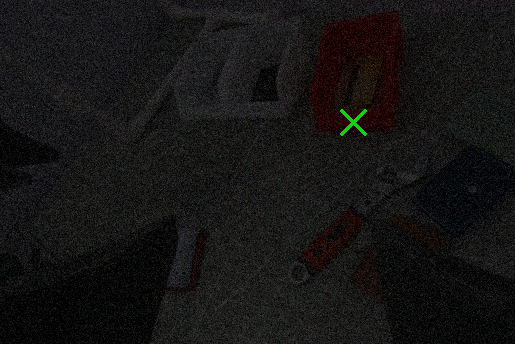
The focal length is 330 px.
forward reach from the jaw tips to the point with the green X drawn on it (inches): 12.3
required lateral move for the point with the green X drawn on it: right
